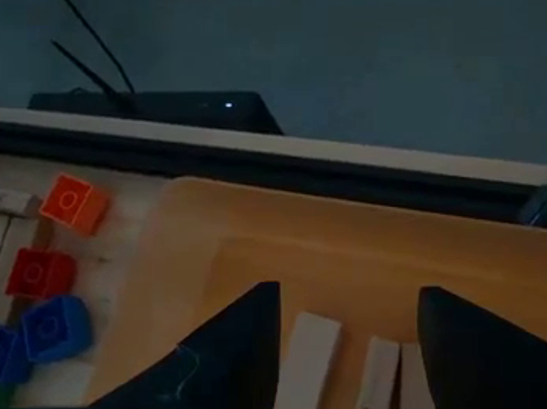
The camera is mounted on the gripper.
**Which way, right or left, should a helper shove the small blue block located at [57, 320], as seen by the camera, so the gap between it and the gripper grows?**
left

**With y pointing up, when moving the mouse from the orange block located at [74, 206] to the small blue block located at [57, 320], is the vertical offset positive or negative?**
negative

